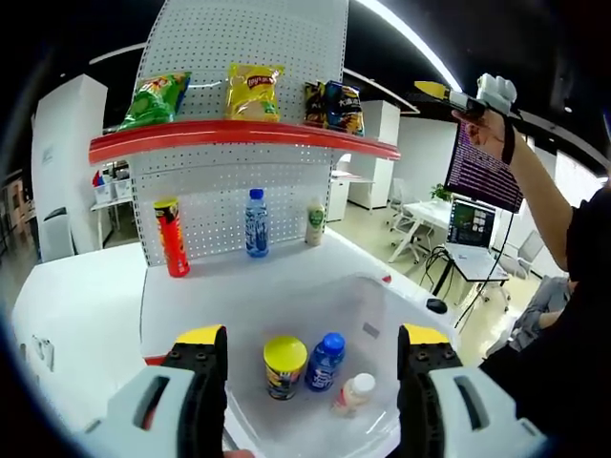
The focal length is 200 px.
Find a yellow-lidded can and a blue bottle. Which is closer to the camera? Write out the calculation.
Yellow-lidded can: pixel (284, 352), depth ≈ 28.2 cm
Blue bottle: pixel (258, 248), depth ≈ 59.6 cm
Comparison: 28.2 < 59.6
Answer: yellow-lidded can
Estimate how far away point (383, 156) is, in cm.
46.4
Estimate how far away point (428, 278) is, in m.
2.138
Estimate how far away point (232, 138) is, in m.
0.264
